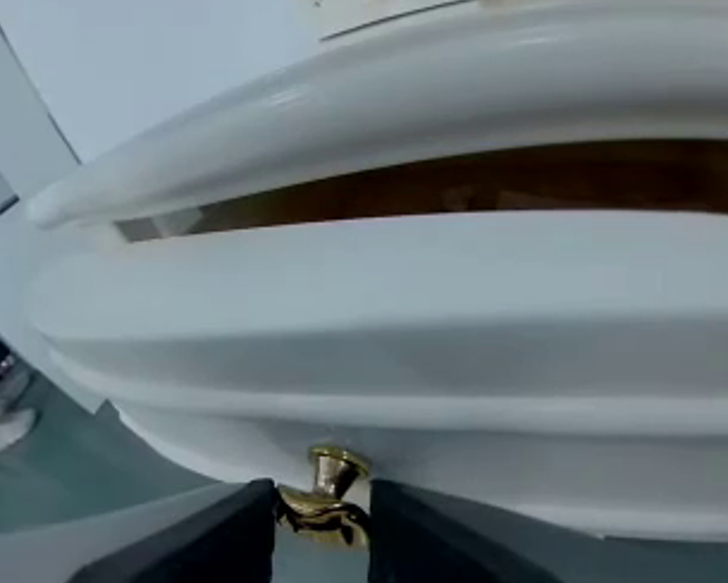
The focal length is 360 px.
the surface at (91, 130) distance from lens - 85 centimetres
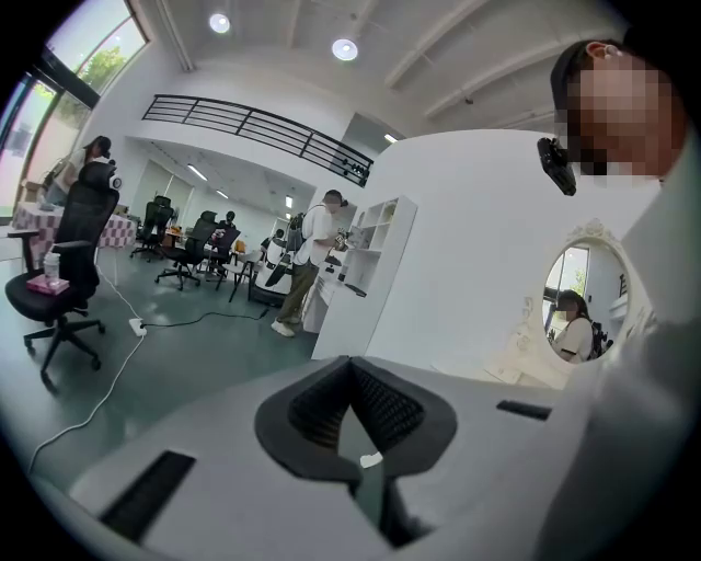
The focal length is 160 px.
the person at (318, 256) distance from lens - 163 centimetres
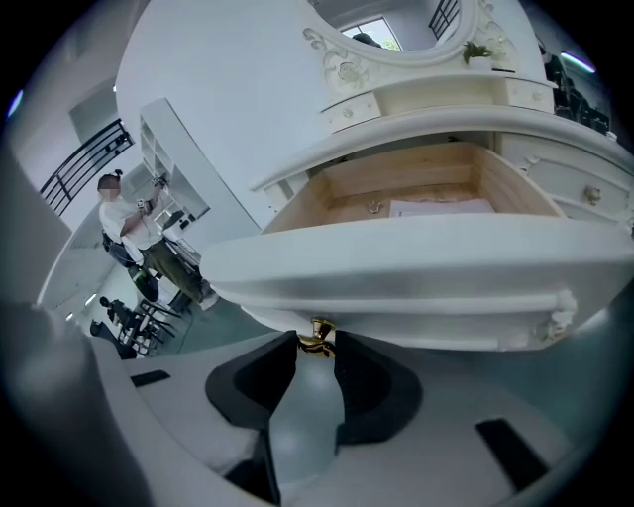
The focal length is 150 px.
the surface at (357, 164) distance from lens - 26 centimetres
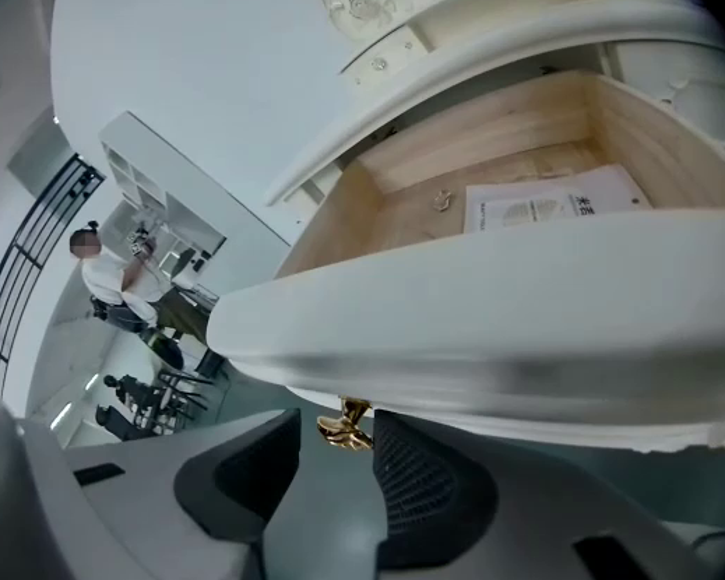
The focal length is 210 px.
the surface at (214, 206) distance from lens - 109 centimetres
